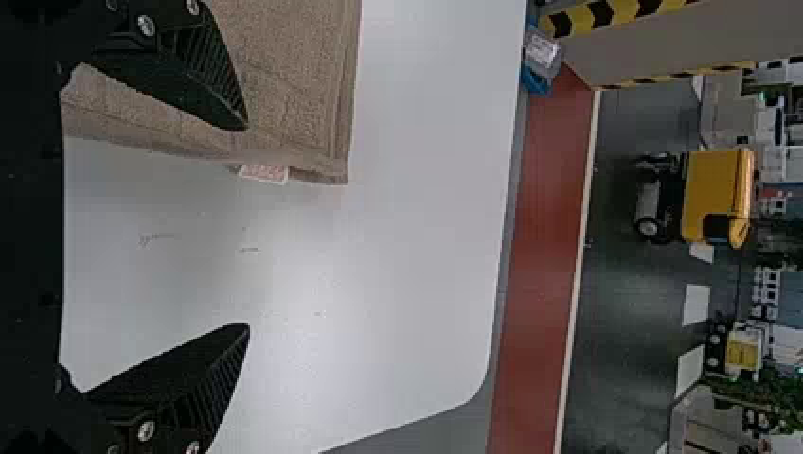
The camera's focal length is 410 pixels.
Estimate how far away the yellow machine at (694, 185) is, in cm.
331.6
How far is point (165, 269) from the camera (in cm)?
21.6
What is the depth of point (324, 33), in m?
0.257
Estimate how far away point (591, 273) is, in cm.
290.6
